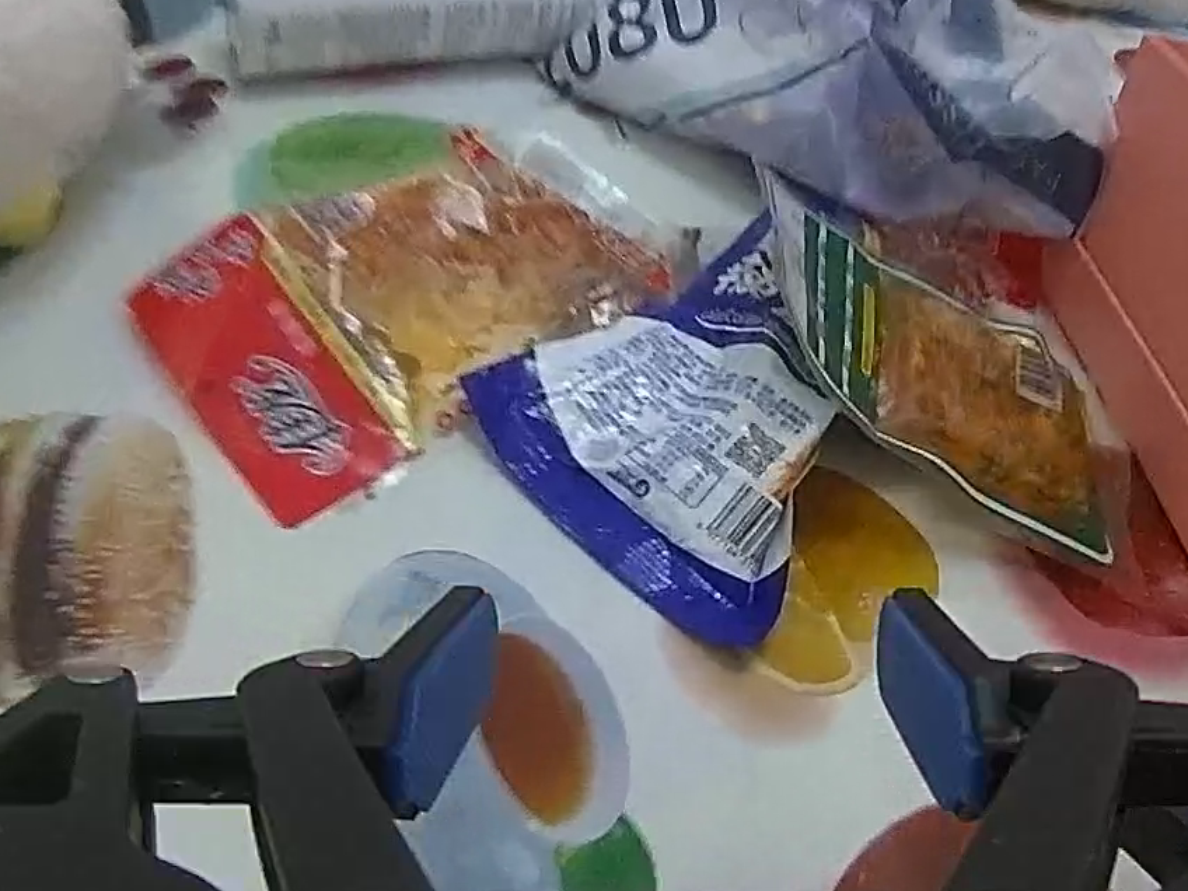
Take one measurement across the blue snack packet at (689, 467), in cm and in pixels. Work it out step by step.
True span ≈ 7.8 cm
Opposite edges: (568, 533), (822, 397)
Span in the image = sqrt((822 - 568)^2 + (533 - 397)^2) = 288 px
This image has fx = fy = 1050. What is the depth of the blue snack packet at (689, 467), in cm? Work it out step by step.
Distance = focal length * true span / span in the image = 1050 * 7.8 / 288 = 28.4 cm
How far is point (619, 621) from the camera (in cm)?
25.9
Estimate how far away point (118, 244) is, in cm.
31.6
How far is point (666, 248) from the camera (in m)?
0.372
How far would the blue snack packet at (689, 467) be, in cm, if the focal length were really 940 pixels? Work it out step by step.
Distance = focal length * true span / span in the image = 940 * 7.8 / 288 = 25.5 cm
